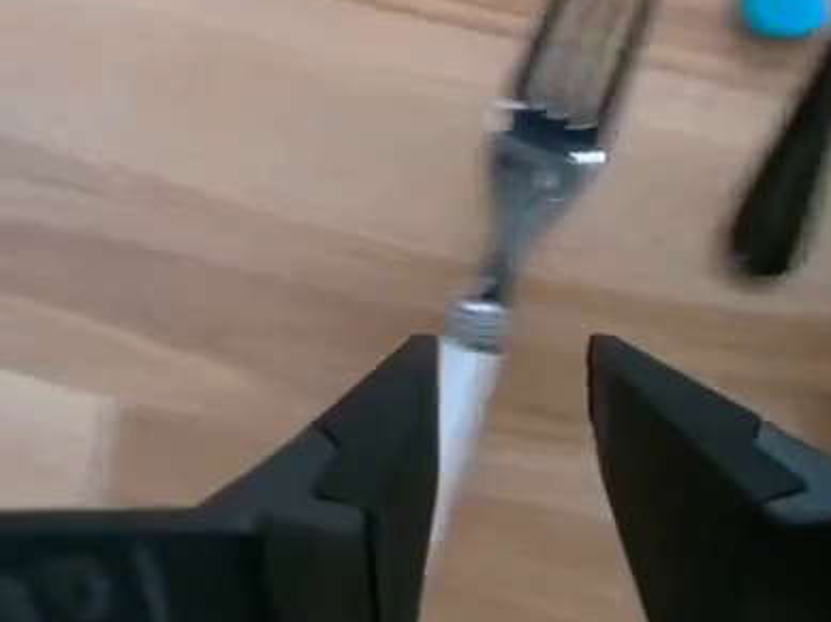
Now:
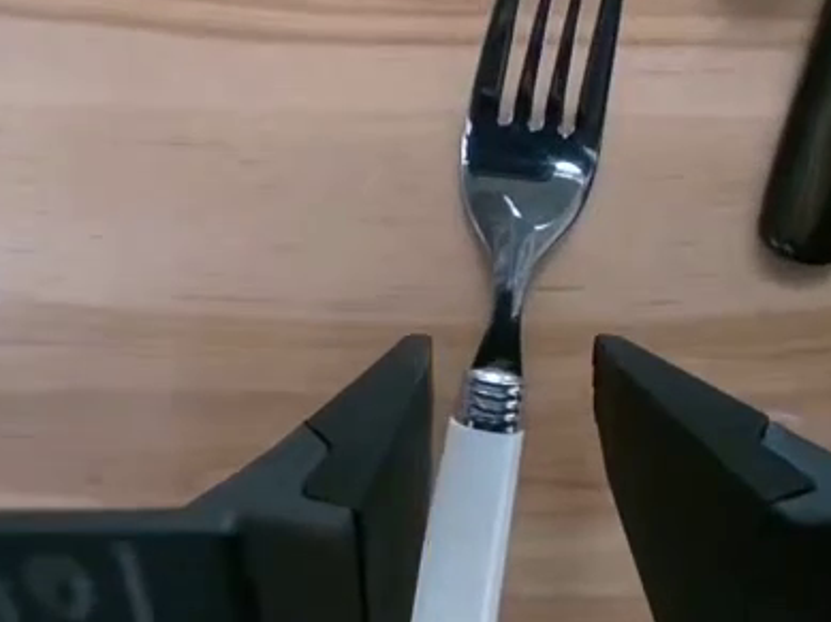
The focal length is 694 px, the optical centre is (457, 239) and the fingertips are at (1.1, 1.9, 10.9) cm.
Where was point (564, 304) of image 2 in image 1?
[558, 264]
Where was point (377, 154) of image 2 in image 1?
[425, 110]
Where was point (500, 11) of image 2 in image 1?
[551, 18]
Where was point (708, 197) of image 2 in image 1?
[688, 203]
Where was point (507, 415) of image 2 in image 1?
[493, 340]
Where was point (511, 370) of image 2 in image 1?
[502, 305]
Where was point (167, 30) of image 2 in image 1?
out of view
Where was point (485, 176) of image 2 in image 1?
[513, 144]
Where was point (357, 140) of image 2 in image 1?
[412, 95]
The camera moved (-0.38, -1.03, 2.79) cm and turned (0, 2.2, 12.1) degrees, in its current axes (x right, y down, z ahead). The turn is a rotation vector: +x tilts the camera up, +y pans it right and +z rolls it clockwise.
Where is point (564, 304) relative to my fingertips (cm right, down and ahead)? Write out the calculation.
Match in image 1: (558, 264)
Lens distortion: small
With the camera's turn undone = (558, 264) rotated by (0, -2.2, -12.1) degrees = (534, 245)
Shift in y = 245 - 304 = -59 px
Pixels from centre = 245 - 239 = 6 px
Depth = (focal length · move down - pixels from centre · move ahead) / shift = (694 · (-1.03) - 6 · 2.79) / (-59) = (-714.82 - 16.74) / (-59) = -731.56 / (-59) = 12.4 cm
Right of the camera = (x - centre x) · depth / focal length = (564 - 457) · 12.4 / 694 = 1.9 cm
Down from the camera = (y - centre y) · depth / focal length = (304 - 239) · 12.4 / 694 = 1.2 cm
Offset = (right, down, depth) - fingertips = (1.9, 1.2, 12.4) - (1.1, 1.9, 10.9) = (0.8, -0.7, 1.5) cm
Would the fingertips close on that exact spot? no
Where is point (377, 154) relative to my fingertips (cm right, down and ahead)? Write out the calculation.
Match in image 1: (425, 110)
Lens distortion: small
With the camera's turn undone = (425, 110) rotated by (0, -2.2, -12.1) degrees = (372, 122)
Shift in y = 122 - 154 = -32 px
Pixels from centre = 122 - 239 = -117 px
Depth = (focal length · move down - pixels from centre · move ahead) / shift = (694 · (-1.03) - (-117) · 2.79) / (-32) = (-714.82 - (-326.43)) / (-32) = -388.39 / (-32) = 12.1 cm
Right of the camera = (x - centre x) · depth / focal length = (377 - 457) · 12.1 / 694 = -1.4 cm
Down from the camera = (y - centre y) · depth / focal length = (154 - 239) · 12.1 / 694 = -1.5 cm
Offset = (right, down, depth) - fingertips = (-1.4, -1.5, 12.1) - (1.1, 1.9, 10.9) = (-2.5, -3.4, 1.2) cm
Would the fingertips close on that exact spot? no
